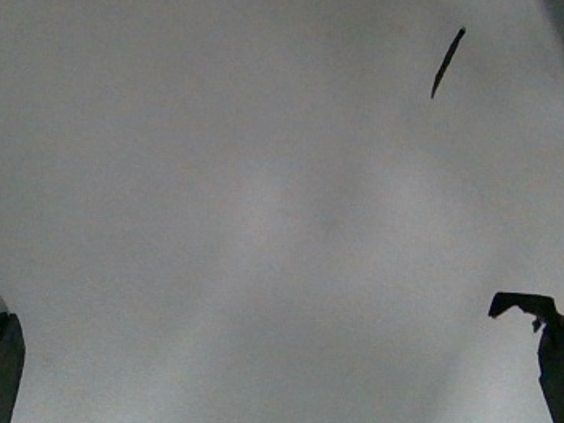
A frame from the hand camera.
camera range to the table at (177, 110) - 0.109 meters
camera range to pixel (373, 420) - 0.180 meters
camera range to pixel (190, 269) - 0.118 meters
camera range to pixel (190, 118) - 0.111 meters
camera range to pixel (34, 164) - 0.092 meters
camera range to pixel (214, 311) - 0.125 meters
